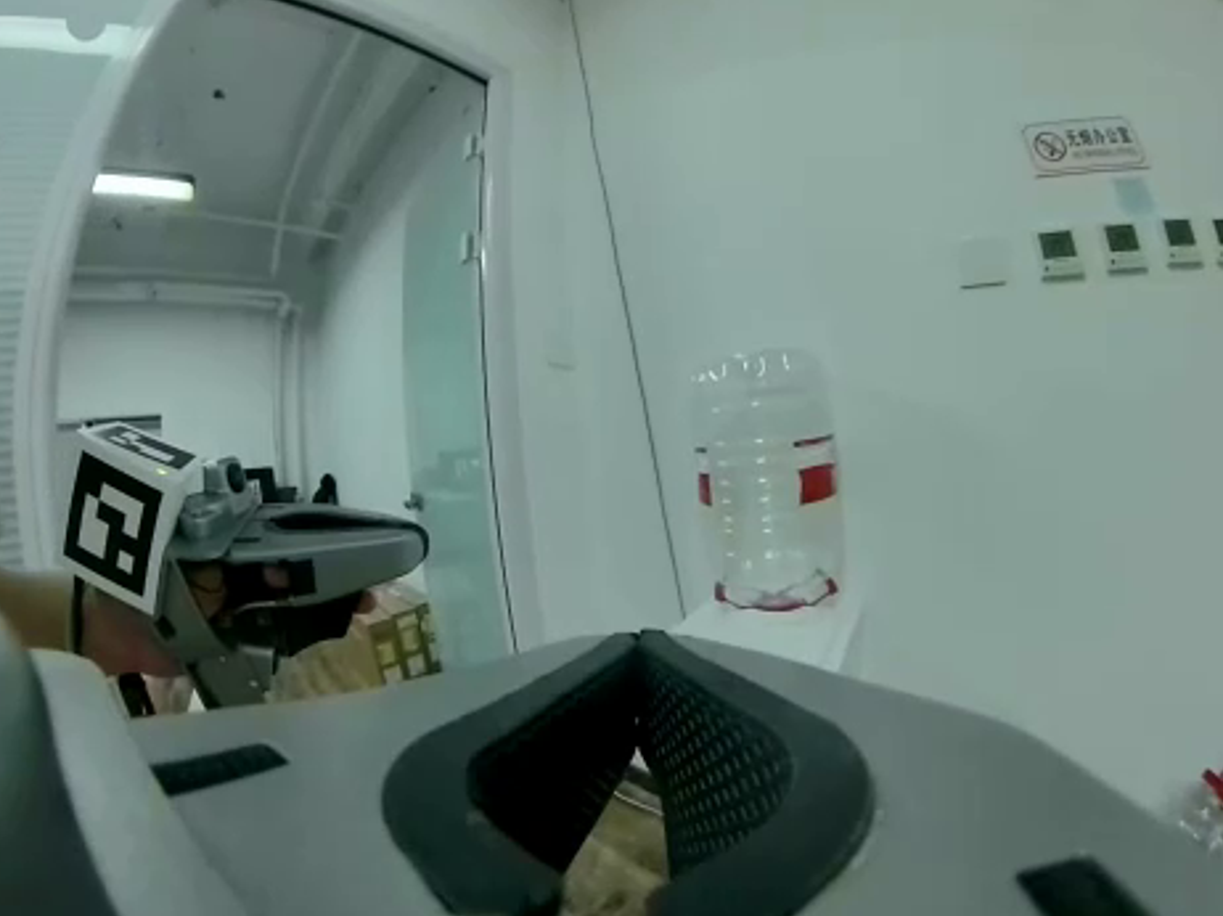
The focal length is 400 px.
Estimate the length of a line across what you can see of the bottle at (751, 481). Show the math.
Physical size ≈ 22.8 cm
Opposite edges: (701, 486), (838, 475)
Apparent size = √((838 - 701)² + (486 - 475)²) = 137 px
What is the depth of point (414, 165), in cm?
189.4
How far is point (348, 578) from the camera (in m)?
0.176
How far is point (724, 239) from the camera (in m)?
0.864
